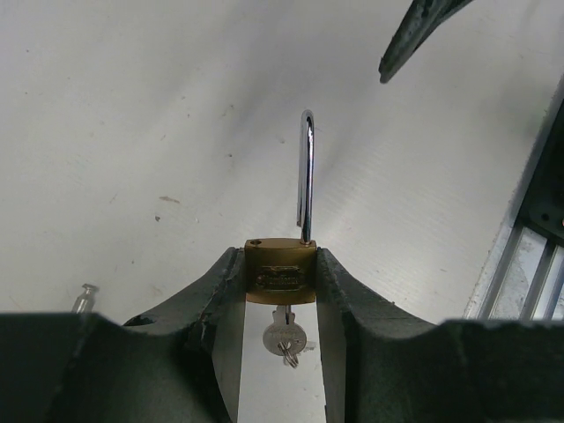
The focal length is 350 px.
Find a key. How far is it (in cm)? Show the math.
Pixel: (285, 338)
Edge pixels: (270, 325), (306, 341)
Span in the image = √((306 - 270)² + (341 - 325)²) = 39 px
Real span ≈ 1.8 cm
Distance from the camera = focal length × real span / span in the image = 350 × 1.8 / 39 = 16.2 cm
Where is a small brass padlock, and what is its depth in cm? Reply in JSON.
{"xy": [280, 263], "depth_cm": 13.9}
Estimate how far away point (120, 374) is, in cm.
4.3
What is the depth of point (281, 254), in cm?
13.9
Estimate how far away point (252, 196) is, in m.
0.26
